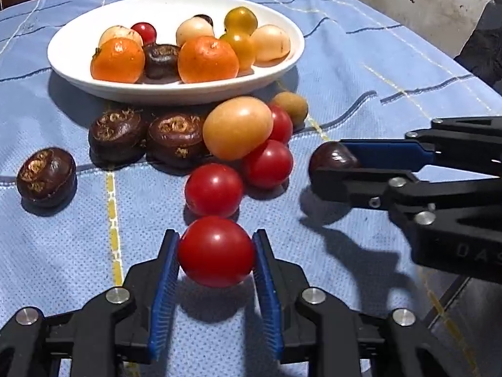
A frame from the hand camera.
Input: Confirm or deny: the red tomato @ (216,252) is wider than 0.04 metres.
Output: No.
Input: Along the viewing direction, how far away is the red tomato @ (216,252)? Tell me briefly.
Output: The z-distance from the camera to the red tomato @ (216,252) is 10.5 centimetres.
